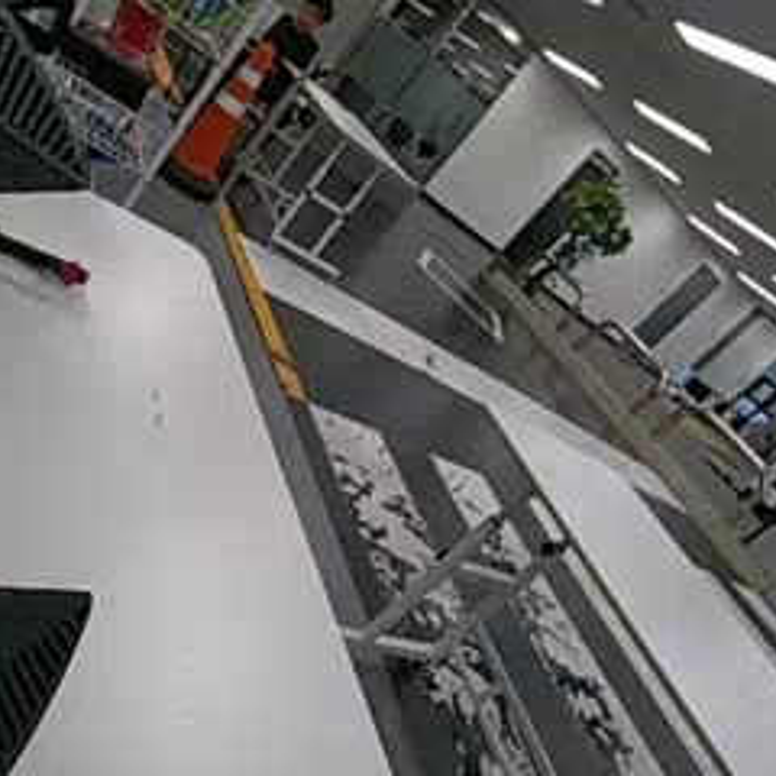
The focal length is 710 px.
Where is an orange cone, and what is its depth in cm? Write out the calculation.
Pixel: (202, 153)
Opposite edges: (191, 177), (242, 66)
Size in the image = √((242 - 191)² + (177 - 66)²) = 122 px
Actual size ≈ 57.2 cm
Depth = focal length × actual size / size in the image = 710 × 57.2 / 122 = 332.9 cm
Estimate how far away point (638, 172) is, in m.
6.814
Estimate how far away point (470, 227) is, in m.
7.155
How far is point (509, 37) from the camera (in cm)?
669.5
